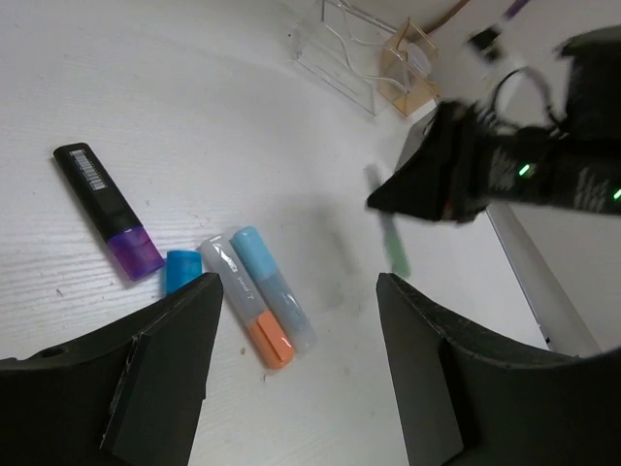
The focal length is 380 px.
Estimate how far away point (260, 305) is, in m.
0.303
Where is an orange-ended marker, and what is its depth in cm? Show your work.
Pixel: (275, 347)
Edges: (210, 240), (284, 364)
Apparent size = sqrt((284 - 210)**2 + (364 - 240)**2) = 144 px
True size ~ 11.4 cm
Depth = focal length * true size / apparent size = 380 * 11.4 / 144 = 30.1 cm
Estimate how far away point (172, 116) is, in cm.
33.8
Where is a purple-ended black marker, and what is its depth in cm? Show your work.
Pixel: (119, 227)
Edges: (67, 145), (149, 273)
Apparent size = sqrt((149 - 67)**2 + (273 - 145)**2) = 152 px
True size ~ 10.5 cm
Depth = focal length * true size / apparent size = 380 * 10.5 / 152 = 26.2 cm
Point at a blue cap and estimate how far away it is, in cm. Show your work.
Pixel: (246, 242)
Edges: (239, 230), (267, 278)
Apparent size = sqrt((267 - 239)**2 + (278 - 230)**2) = 56 px
True size ~ 4.6 cm
Depth = focal length * true size / apparent size = 380 * 4.6 / 56 = 31.2 cm
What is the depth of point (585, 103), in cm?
23.9
